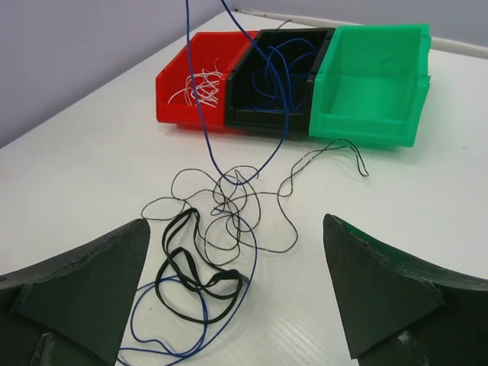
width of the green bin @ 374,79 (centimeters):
12
